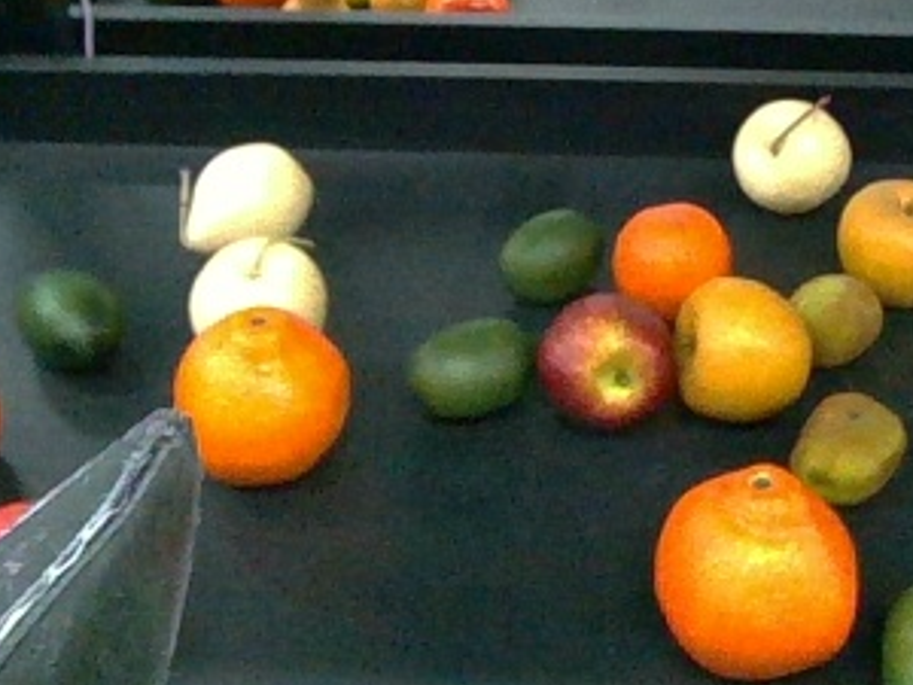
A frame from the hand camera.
depth of the red apple at [607, 372] - 69 centimetres
depth of the dark green oval fruit at [473, 369] - 71 centimetres
the red apple at [607, 372] width across - 8 centimetres
the dark green oval fruit at [473, 369] - width - 7 centimetres
spatial distance the red apple at [607, 372] to the dark green oval fruit at [473, 369] - 8 centimetres
